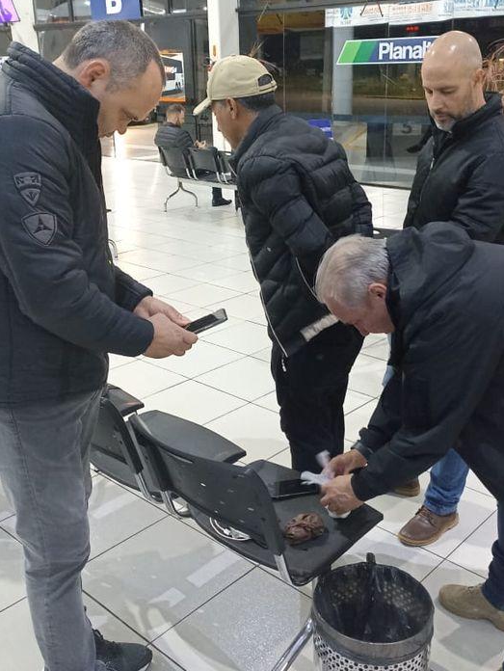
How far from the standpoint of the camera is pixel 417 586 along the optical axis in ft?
5.46

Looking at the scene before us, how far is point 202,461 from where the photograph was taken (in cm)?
150

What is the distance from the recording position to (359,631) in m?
1.72

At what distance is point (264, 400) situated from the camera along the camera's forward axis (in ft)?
11.4

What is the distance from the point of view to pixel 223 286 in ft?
17.6

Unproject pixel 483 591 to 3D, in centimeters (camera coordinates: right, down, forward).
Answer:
(70, 77, 203)

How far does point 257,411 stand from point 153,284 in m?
2.40

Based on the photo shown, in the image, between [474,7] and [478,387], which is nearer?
[478,387]

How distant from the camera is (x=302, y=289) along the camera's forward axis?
2158 mm

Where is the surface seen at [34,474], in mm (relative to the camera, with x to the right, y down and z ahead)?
(-470, 300, 1486)

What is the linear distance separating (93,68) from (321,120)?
30.6ft

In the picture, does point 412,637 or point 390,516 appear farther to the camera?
point 390,516

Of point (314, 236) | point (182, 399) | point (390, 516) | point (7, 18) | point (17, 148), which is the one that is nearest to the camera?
point (17, 148)

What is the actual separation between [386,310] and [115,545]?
1.53m

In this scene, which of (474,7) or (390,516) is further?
(474,7)

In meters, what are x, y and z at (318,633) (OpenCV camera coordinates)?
(0.16, 0.70, 1.60)

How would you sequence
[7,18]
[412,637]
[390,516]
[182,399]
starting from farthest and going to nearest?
1. [7,18]
2. [182,399]
3. [390,516]
4. [412,637]

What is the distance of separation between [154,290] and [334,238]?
324 cm

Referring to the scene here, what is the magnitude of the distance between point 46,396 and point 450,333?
2.75ft

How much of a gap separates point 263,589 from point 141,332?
3.79ft

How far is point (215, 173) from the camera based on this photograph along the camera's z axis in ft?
26.5

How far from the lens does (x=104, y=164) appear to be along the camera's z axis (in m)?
11.9

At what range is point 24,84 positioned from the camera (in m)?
1.32
